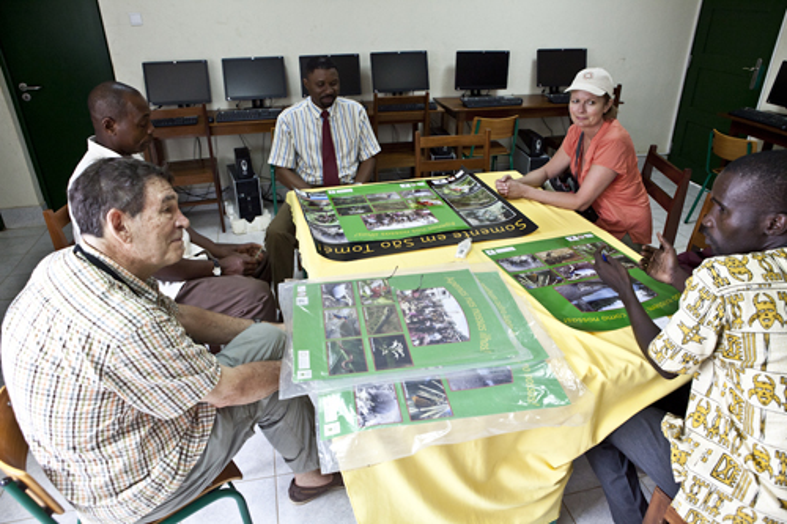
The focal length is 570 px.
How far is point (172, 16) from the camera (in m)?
3.807
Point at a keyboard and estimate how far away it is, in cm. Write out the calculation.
Pixel: (247, 114)
Endpoints: (216, 117), (280, 112)
Size in the image = √((280 − 216)² + (117 − 112)²) = 64 px
Real size ≈ 44.2 cm
Distance = focal length × real size / size in the image = 570 × 44.2 / 64 = 393.7 cm
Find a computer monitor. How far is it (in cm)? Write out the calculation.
Pixel: (177, 82)
Endpoints: (145, 81), (210, 84)
Size in the image = √((210 − 145)² + (84 − 81)²) = 65 px
Real size ≈ 44.6 cm
Distance = focal length × real size / size in the image = 570 × 44.6 / 65 = 391.1 cm
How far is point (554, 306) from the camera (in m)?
1.585
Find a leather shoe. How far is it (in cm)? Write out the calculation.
Pixel: (314, 491)
Endpoints: (290, 496), (343, 482)
Size in the image = √((343 − 290)² + (496 − 482)²) = 55 px
Real size ≈ 18.2 cm
Distance = focal length × real size / size in the image = 570 × 18.2 / 55 = 188.6 cm
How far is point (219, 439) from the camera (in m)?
1.526
